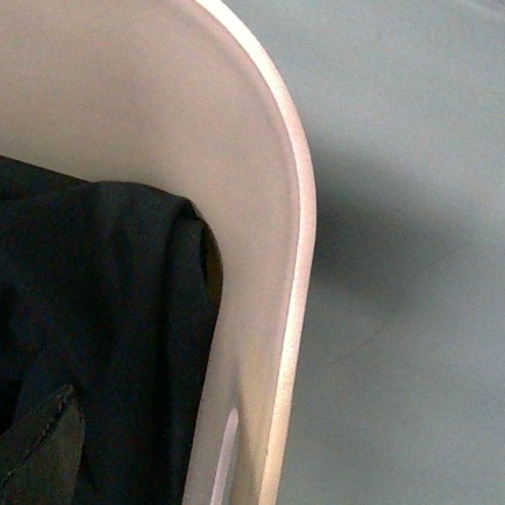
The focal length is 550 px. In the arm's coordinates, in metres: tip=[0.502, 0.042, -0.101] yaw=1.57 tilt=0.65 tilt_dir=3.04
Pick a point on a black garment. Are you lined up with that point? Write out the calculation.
Black garment: pixel (85, 281)
Spot straight below the gripper: (288, 395)
Offset right in the picture ≈ -0.063 m
Offset up in the picture ≈ 0.033 m
Picture right, in the arm's axes = (cos(yaw), sin(yaw)) = (cos(1.57), sin(1.57)) = (0.001, 1.000)
Picture up, in the arm's axes = (-sin(yaw), cos(yaw)) = (-1.000, 0.001)
Move = offset right · picture right + offset up · picture up = -0.063 · (0.001, 1.000) + 0.033 · (-1.000, 0.001) = (-0.033, -0.063) m
Target = tip + move = (0.502, 0.042) + (-0.033, -0.063) = (0.469, -0.021) m
Distance to move = √((-0.033)² + (-0.063)²) = 0.071 m
Lined up (within 0.02 m)? 0.071 ≥ 0.02, so no
